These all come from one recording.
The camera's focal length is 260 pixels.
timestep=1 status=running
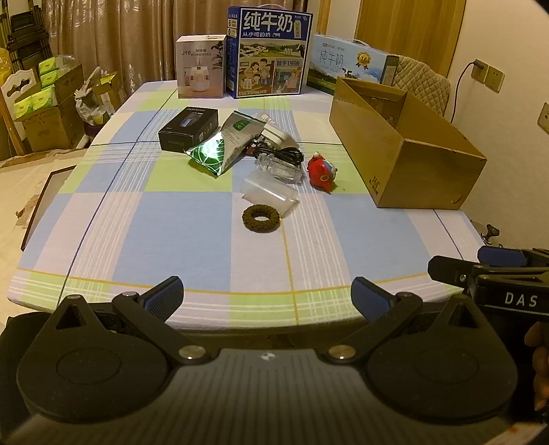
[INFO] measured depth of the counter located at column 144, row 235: 31.9 cm
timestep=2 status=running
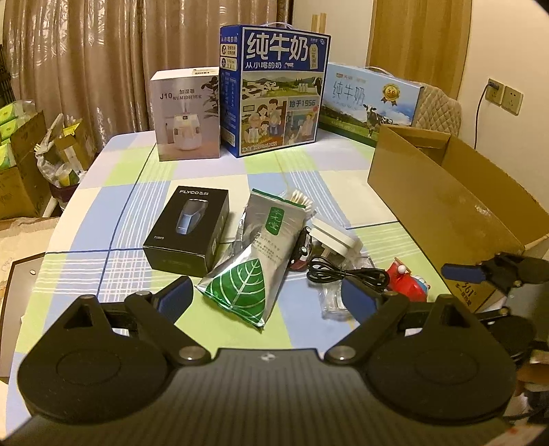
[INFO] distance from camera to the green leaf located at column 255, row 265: 27.1 cm
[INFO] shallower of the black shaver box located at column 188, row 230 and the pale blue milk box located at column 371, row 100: The black shaver box
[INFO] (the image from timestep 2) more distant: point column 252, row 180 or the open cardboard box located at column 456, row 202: Point column 252, row 180
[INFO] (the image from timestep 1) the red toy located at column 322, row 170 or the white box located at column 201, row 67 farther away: The white box
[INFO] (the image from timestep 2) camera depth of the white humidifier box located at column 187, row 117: 45.9 cm
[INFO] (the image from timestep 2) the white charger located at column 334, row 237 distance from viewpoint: 29.2 cm
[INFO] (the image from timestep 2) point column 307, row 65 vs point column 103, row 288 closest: Point column 103, row 288
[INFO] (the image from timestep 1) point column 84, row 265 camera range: 27.0 cm
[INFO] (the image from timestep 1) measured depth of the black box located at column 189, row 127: 45.8 cm
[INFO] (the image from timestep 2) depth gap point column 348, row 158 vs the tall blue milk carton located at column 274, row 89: 9.9 cm
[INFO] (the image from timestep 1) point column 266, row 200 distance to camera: 38.5 cm
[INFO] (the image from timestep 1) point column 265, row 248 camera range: 32.4 cm
